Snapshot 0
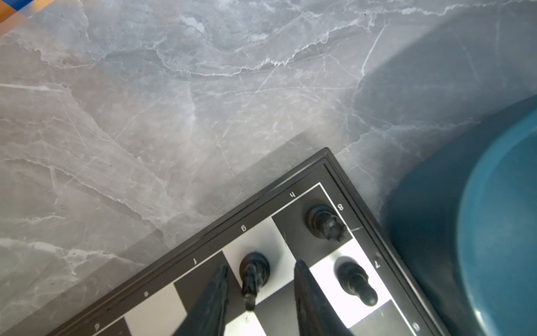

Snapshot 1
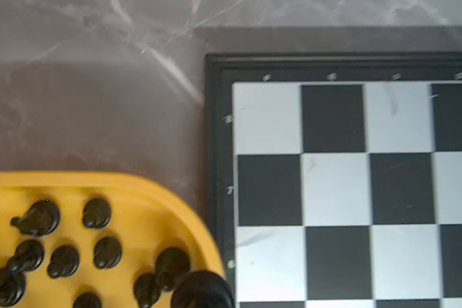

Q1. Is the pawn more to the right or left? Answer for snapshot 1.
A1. left

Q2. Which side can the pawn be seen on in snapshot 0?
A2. right

